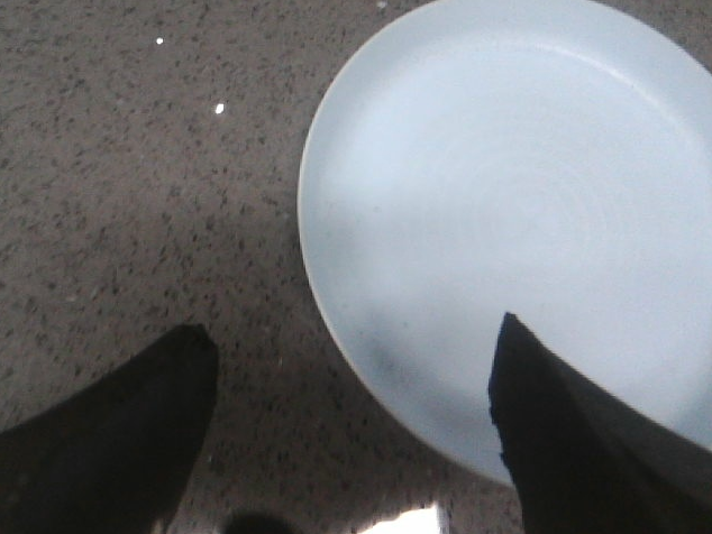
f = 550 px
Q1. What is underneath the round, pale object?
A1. A dark, speckled surface is underneath it.

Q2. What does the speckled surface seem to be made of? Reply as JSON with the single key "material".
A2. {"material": "stone"}

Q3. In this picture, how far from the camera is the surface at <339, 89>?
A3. approximately 201 mm

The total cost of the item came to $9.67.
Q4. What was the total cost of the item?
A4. The item cost $9.67 in total.

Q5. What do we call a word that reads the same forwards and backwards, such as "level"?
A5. A word like that is called a palindrome.

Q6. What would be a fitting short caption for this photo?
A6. Pale dish on a speckled surface

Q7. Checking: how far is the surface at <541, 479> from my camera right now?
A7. approximately 93 mm

